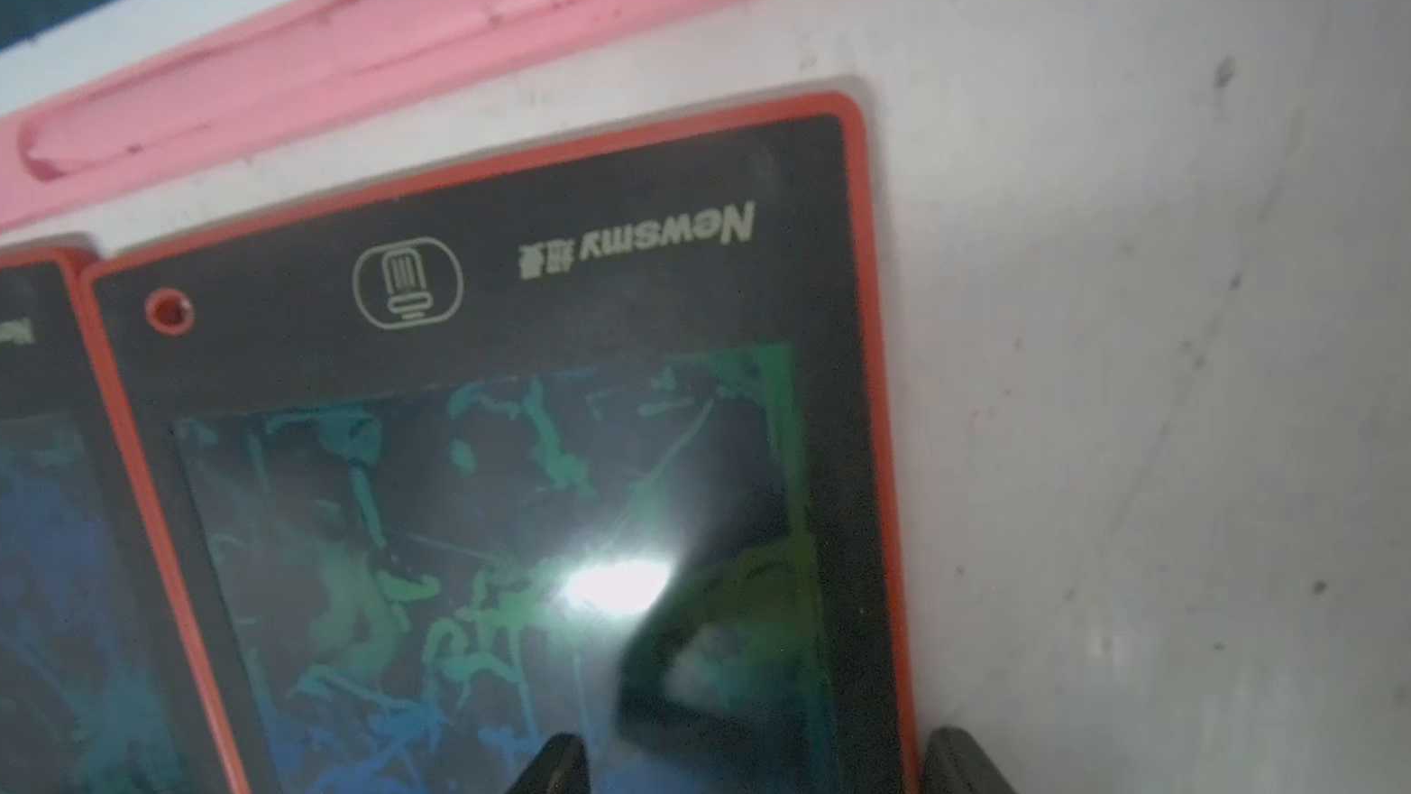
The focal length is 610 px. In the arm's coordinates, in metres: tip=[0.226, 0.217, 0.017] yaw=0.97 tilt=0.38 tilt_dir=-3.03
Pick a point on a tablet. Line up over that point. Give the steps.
Tablet: at (502, 415)
Spot straight below the gripper: (704, 753)
Offset right in the image ≈ -0.031 m
Offset up in the image ≈ 0.049 m
Image right, in the arm's axes = (cos(yaw), sin(yaw)) = (cos(0.97), sin(0.97)) = (0.565, 0.825)
Image up, in the arm's axes = (-sin(yaw), cos(yaw)) = (-0.825, 0.565)
Move = offset right × image right + offset up × image up = -0.031 × (0.565, 0.825) + 0.049 × (-0.825, 0.565) = (-0.058, 0.002) m
Goal = tip + move = (0.226, 0.217) + (-0.058, 0.002) = (0.168, 0.219) m
Distance to move = √((-0.058)² + 0.002²) = 0.058 m
Lined up already (within 0.02 m)? 0.058 ≥ 0.02, so no
